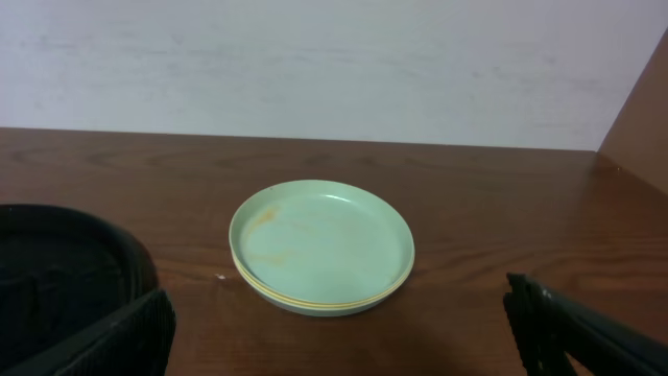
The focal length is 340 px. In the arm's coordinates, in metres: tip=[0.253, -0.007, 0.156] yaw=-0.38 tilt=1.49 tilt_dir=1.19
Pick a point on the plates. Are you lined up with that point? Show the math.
Plates: pixel (321, 245)
Spot straight below the gripper: below the image
Gap right in the image ≈ -0.003 m
Gap up in the image ≈ 0.211 m
Image right, in the arm's axes = (cos(yaw), sin(yaw)) = (cos(-0.38), sin(-0.38)) = (0.929, -0.371)
Image up, in the arm's axes = (-sin(yaw), cos(yaw)) = (0.371, 0.929)
Move = gap right * image right + gap up * image up = -0.003 * (0.929, -0.371) + 0.211 * (0.371, 0.929) = (0.075, 0.197) m
New position = tip + move = (0.253, -0.007) + (0.075, 0.197) = (0.328, 0.190) m
Distance to move = sqrt(0.075^2 + 0.197^2) = 0.211 m
Lined up (within 0.02 m)? 0.211 >= 0.02, so no
